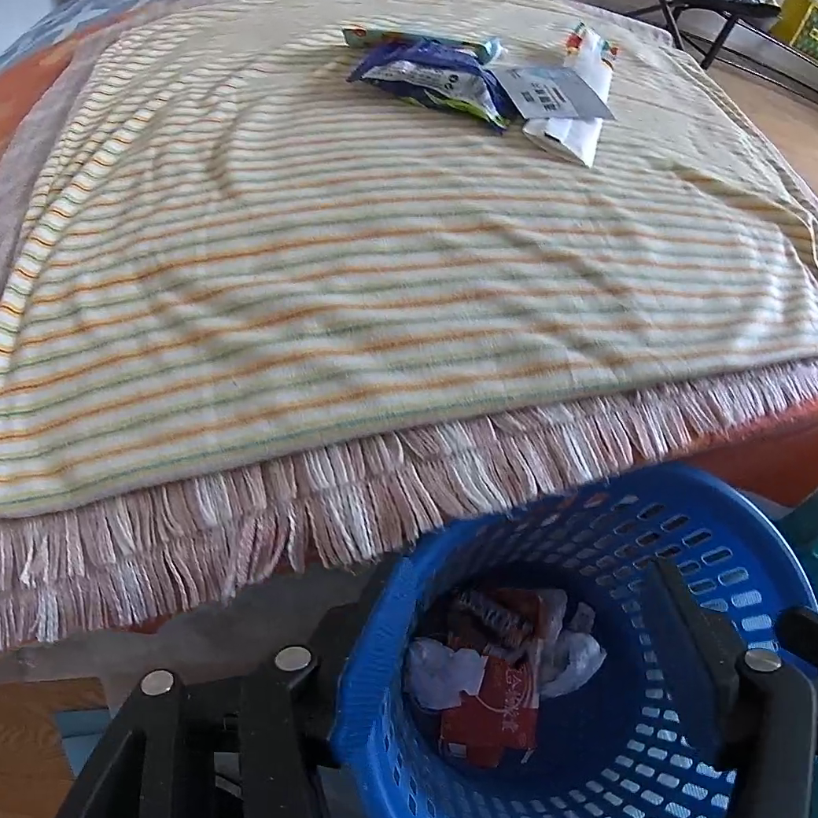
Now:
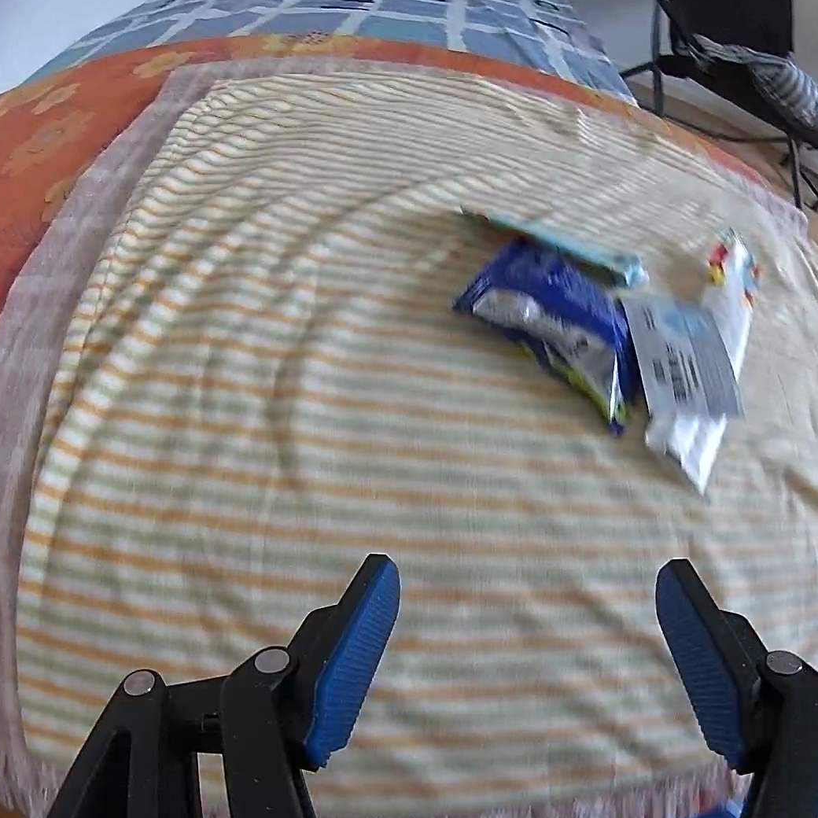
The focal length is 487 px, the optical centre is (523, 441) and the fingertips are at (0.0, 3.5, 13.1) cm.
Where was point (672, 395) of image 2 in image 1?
[542, 107]
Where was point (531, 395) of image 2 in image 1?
[420, 121]
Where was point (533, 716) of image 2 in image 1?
[469, 316]
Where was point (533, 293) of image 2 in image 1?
[408, 58]
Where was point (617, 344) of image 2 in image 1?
[485, 78]
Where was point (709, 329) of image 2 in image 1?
[570, 75]
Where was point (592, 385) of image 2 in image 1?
[469, 102]
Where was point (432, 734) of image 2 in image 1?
[368, 339]
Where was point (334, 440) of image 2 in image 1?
[262, 167]
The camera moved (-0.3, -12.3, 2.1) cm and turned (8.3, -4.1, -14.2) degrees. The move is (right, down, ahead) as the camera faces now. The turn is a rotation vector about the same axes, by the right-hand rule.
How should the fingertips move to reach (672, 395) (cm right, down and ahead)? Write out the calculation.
In image 1: (542, 107)
Lens distortion: too large to triangulate
Estimated depth ~ 23.1 cm
Right of the camera ~ 7.3 cm
Down from the camera ~ -2.3 cm
Offset = (right, down, depth) - fingertips = (7.3, -2.3, 23.1) - (0.0, 3.5, 13.1) = (7.3, -5.8, 10.0) cm
Would closing now pinch that exact spot? no
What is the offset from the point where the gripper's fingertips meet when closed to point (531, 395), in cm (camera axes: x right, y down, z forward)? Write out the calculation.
In image 1: (420, 121)
Lens distortion: too large to triangulate
Estimated depth ~ 21.5 cm
Right of the camera = (x - centre x) * depth / focal length = (531 - 523) * 21.5 / 487 = 0.4 cm
Down from the camera = (y - centre y) * depth / focal length = (395 - 441) * 21.5 / 487 = -2.0 cm
Offset = (right, down, depth) - fingertips = (0.4, -2.0, 21.5) - (0.0, 3.5, 13.1) = (0.4, -5.5, 8.4) cm
Would closing now pinch that exact spot? no
